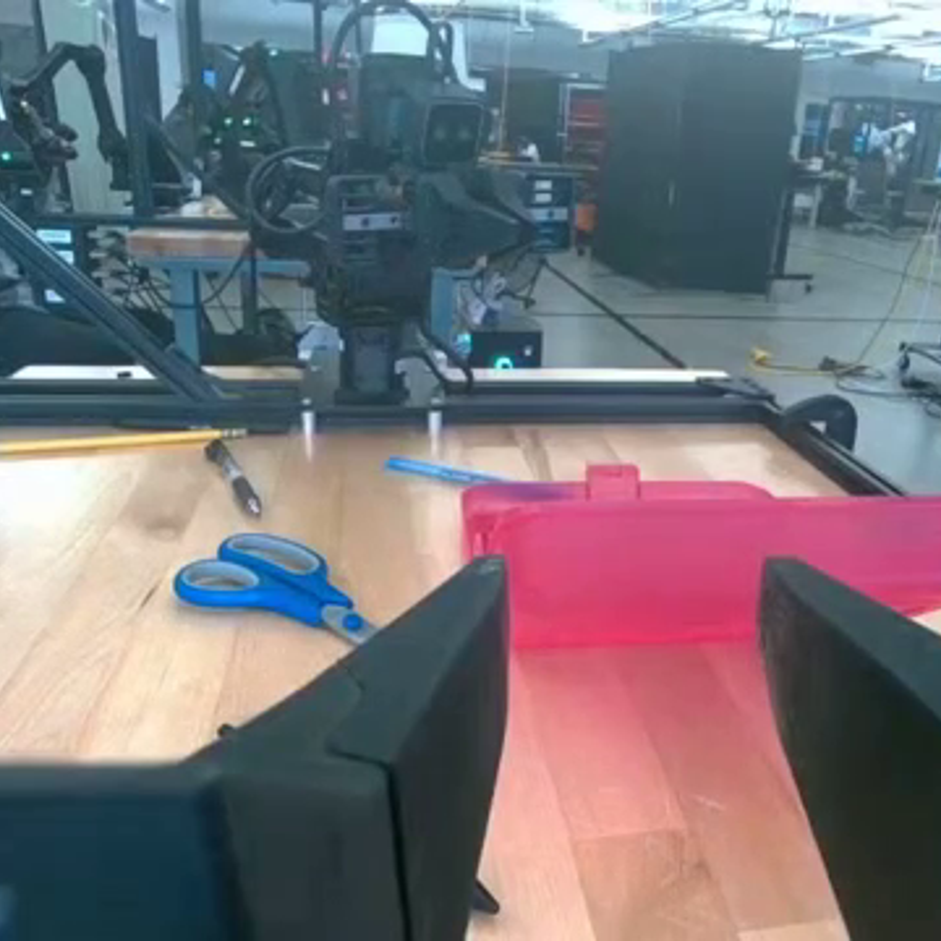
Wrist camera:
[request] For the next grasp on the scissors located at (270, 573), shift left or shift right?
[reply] It's left for the scissors located at (270, 573).
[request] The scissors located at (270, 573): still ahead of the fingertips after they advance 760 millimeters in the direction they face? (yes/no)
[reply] no
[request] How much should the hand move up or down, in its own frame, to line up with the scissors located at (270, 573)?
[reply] Shift 159 millimeters down.
